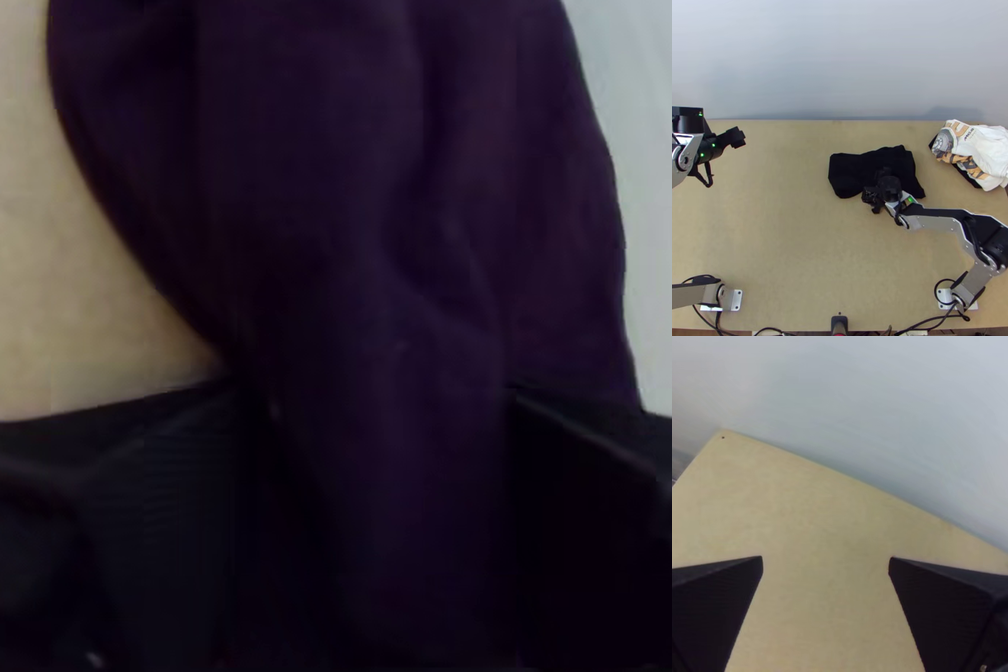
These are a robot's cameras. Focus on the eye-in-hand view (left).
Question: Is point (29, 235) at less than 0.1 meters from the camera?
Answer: Yes.

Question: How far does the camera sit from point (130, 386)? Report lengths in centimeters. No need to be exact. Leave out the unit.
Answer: 9

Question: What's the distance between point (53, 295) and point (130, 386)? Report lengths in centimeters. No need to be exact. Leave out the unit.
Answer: 2

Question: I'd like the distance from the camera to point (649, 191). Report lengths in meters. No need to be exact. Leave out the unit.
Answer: 0.33

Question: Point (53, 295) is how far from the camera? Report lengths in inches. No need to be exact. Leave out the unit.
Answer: 3

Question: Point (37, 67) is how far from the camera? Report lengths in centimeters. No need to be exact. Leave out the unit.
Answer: 7

